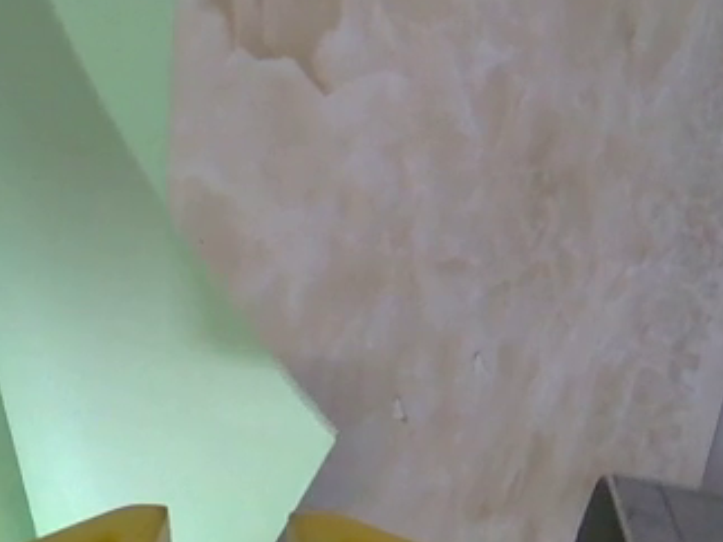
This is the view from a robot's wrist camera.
For point (706,484) versus point (426,518), the deeper object is point (706,484).
Point (531,348) lies at a distance from point (294,146) of about 18cm.
Between point (426,518) and point (417,410), the distance is 5cm.
How much farther point (531,348) is than point (446,104) from the camera: 9cm.
